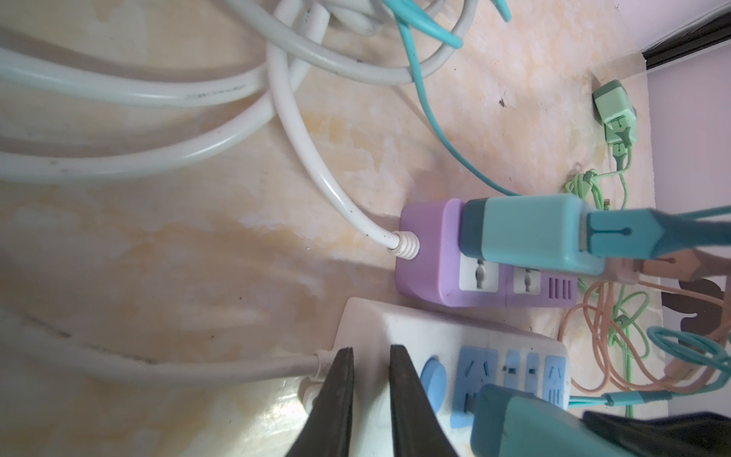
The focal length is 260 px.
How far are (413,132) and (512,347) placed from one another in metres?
0.131

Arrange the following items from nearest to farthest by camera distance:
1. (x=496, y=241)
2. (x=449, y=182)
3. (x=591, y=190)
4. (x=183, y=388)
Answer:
1. (x=183, y=388)
2. (x=496, y=241)
3. (x=449, y=182)
4. (x=591, y=190)

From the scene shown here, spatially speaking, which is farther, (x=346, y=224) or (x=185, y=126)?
(x=346, y=224)

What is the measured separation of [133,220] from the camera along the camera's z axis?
8.1cm

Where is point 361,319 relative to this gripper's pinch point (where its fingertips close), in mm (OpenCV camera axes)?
(-3, -11, 12)

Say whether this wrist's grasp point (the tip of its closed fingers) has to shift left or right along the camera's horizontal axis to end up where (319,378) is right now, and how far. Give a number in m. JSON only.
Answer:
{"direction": "left", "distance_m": 0.021}

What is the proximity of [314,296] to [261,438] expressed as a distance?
0.053m

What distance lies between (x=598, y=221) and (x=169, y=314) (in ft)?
0.486

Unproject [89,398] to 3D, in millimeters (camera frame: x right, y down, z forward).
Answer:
(-82, 50, 75)

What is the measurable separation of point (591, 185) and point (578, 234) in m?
0.256

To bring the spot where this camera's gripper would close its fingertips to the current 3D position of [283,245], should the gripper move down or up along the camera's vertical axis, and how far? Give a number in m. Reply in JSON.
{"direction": "up", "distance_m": 0.040}

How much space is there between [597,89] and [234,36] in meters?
0.436

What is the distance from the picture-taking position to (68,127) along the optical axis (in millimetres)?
73

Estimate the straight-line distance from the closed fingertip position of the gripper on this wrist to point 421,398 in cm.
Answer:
3.1

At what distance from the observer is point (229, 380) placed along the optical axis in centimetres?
9.3

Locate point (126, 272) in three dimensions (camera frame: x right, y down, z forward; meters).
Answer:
(-0.076, 0.016, 0.080)

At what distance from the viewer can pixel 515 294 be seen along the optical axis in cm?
15.0

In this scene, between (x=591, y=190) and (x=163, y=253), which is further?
(x=591, y=190)

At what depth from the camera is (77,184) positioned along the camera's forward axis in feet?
0.245

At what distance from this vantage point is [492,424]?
0.100m

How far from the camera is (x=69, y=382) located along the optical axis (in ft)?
0.238

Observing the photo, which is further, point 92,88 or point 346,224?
point 346,224

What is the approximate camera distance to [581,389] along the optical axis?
10.43 inches

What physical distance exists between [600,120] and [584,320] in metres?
0.259

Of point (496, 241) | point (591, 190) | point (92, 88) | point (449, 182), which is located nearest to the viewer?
point (92, 88)

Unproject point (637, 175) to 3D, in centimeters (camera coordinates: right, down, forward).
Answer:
(47.8, -6.9, 45.5)

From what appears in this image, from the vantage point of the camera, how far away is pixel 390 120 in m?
0.142
